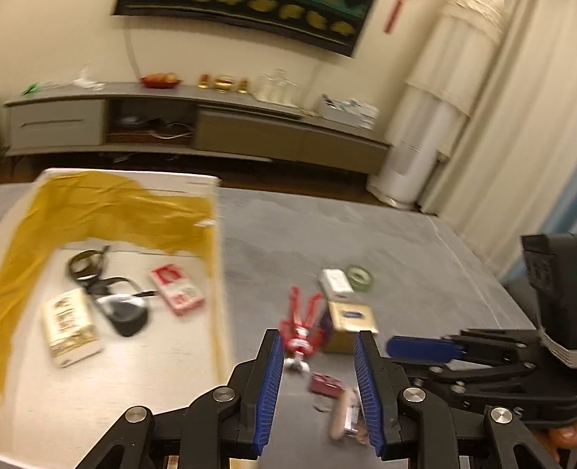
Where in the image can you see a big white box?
(217, 282)

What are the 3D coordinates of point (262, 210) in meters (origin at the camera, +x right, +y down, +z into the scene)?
(-0.048, -0.045, 0.548)

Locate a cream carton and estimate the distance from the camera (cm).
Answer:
(70, 328), 22.2 cm

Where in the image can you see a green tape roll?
(359, 278)

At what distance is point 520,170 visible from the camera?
4.428 ft

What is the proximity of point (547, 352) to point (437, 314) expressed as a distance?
12.80 inches

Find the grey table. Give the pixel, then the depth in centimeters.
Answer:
[414, 248], 59.7 centimeters

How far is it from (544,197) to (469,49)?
1.00 meters

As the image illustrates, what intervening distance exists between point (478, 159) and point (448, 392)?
6.525 feet

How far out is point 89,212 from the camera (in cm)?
31.0

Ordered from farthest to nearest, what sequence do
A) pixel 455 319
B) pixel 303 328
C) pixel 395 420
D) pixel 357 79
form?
pixel 357 79 → pixel 455 319 → pixel 303 328 → pixel 395 420

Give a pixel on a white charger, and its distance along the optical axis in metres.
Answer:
[334, 282], 0.401 metres

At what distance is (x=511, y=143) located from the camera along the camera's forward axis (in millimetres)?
1405

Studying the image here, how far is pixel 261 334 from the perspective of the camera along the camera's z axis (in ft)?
1.06

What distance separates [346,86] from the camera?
70.49 inches

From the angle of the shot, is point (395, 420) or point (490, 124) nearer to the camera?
point (395, 420)

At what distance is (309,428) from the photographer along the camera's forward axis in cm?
24.0

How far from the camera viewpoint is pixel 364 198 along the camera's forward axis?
1.92m

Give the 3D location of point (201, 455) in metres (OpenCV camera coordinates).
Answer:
(-0.022, 0.050, 0.052)

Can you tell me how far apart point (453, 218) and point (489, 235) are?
319 millimetres

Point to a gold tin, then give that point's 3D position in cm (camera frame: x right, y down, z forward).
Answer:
(348,325), at (6.5, 9.8, 30.4)

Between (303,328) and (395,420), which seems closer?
(395,420)

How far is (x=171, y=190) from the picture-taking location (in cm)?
33.1
